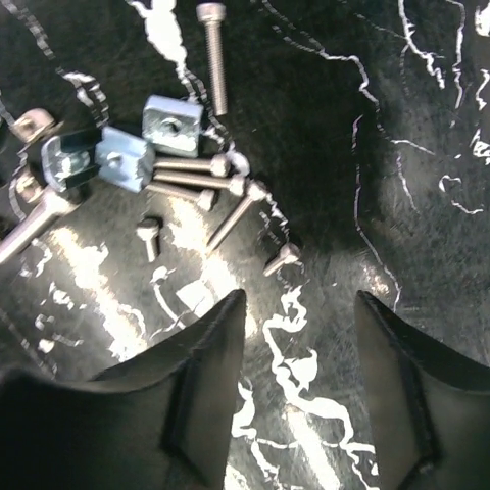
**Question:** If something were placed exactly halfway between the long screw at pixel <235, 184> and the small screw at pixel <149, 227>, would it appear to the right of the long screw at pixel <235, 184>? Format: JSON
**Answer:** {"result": "no"}

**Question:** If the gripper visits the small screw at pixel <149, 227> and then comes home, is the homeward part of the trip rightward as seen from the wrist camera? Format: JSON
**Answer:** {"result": "yes"}

